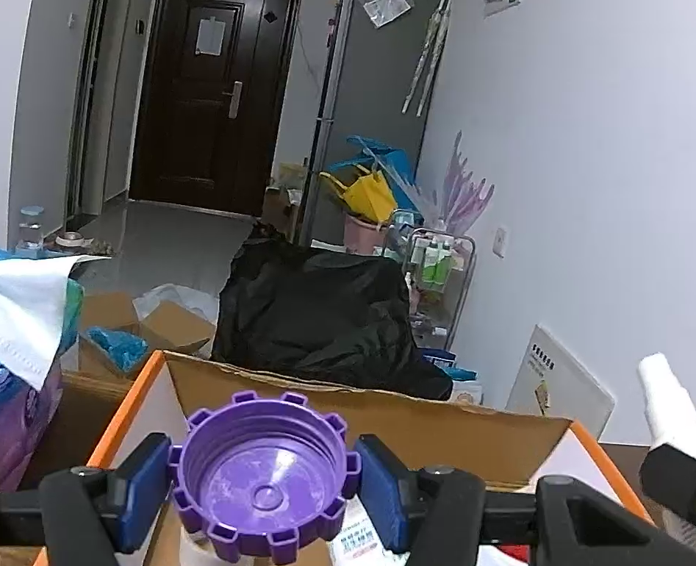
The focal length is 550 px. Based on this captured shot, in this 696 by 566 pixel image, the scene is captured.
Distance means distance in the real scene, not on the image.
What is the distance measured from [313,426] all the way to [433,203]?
2.495 m

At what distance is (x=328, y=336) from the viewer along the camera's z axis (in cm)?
144.1

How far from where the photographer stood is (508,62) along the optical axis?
1885 millimetres

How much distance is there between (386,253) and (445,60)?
3.904 feet

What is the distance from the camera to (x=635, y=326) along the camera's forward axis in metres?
1.058

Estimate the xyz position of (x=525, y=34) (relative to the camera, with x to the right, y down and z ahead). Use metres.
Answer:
(0.659, -0.885, 1.764)

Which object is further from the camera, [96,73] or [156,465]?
[96,73]

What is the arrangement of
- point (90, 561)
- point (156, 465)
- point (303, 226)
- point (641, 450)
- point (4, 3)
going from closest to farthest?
point (90, 561)
point (156, 465)
point (641, 450)
point (4, 3)
point (303, 226)

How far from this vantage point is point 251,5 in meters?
4.122

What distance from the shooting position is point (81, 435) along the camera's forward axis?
14.22 inches

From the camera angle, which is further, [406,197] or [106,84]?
[106,84]

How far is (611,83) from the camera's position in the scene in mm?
1230

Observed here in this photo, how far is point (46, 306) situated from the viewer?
29.0 centimetres

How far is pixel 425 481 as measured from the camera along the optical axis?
0.109 metres

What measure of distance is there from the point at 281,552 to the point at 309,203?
2927mm

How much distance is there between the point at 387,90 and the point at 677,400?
111.81 inches

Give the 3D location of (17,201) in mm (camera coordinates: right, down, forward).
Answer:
(-1613, -426, 2347)

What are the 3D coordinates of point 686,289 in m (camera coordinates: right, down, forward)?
(0.657, 0.003, 0.915)

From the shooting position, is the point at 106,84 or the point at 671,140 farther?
the point at 106,84

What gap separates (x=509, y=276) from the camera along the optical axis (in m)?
1.705

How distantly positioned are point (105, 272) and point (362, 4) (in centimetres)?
197.6

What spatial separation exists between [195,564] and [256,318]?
1.130 meters

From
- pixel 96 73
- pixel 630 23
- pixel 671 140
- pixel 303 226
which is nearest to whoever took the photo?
pixel 671 140
